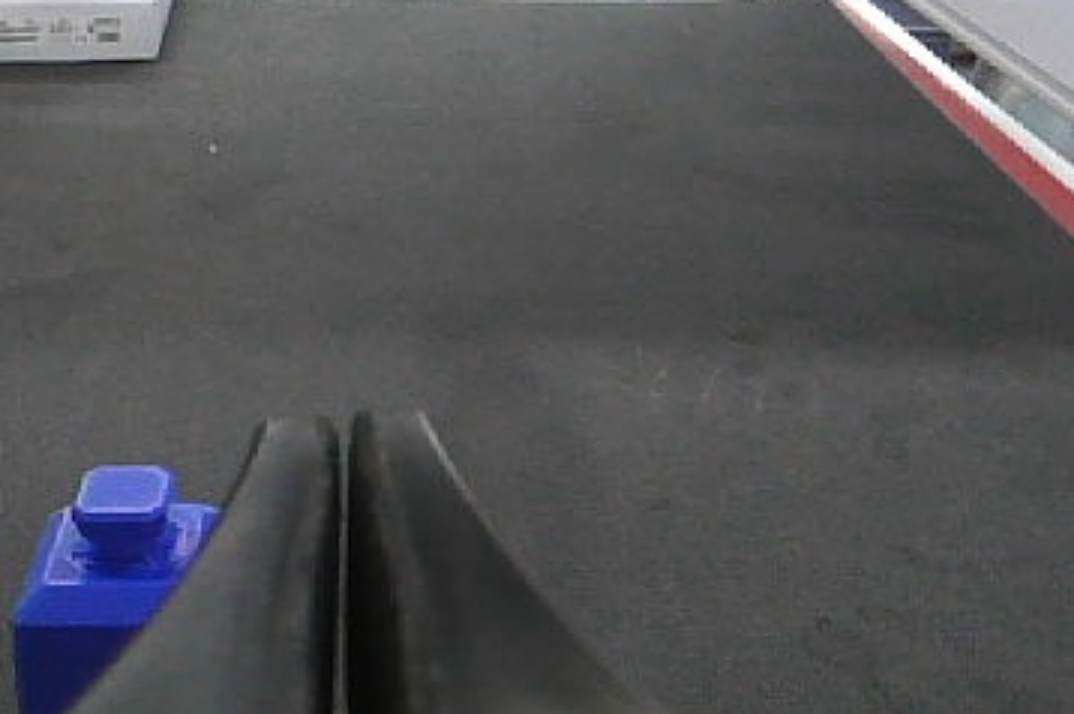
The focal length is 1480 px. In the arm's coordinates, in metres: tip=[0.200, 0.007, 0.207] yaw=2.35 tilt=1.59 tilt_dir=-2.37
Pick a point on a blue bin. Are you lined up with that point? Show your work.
Blue bin: at (115, 553)
Going straight down, the gripper lands: below the image
Offset right in the image ≈ -0.045 m
Offset up in the image ≈ 0.178 m
Image right, in the arm's axes = (cos(yaw), sin(yaw)) = (cos(2.35), sin(2.35)) = (-0.703, 0.711)
Image up, in the arm's axes = (-sin(yaw), cos(yaw)) = (-0.711, -0.703)
Move = offset right × image right + offset up × image up = -0.045 × (-0.703, 0.711) + 0.178 × (-0.711, -0.703) = (-0.095, -0.157) m
Goal = tip + move = (0.200, 0.007) + (-0.095, -0.157) = (0.105, -0.150) m
Distance to move = √((-0.095)² + (-0.157)²) = 0.184 m
Lined up (within 0.02 m)? 0.184 ≥ 0.02, so no
